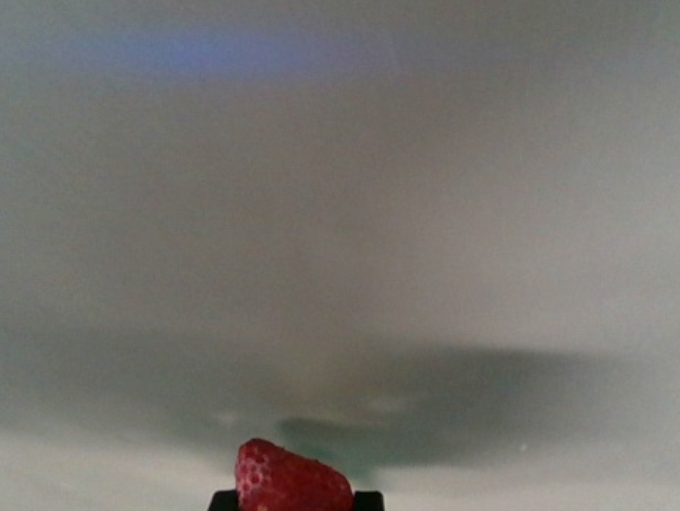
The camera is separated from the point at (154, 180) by 112 mm.
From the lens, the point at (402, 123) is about 97 mm away.
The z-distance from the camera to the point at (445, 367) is 134 mm.
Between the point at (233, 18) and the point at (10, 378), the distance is 127 mm.
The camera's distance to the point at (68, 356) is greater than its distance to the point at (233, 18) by 64 mm.
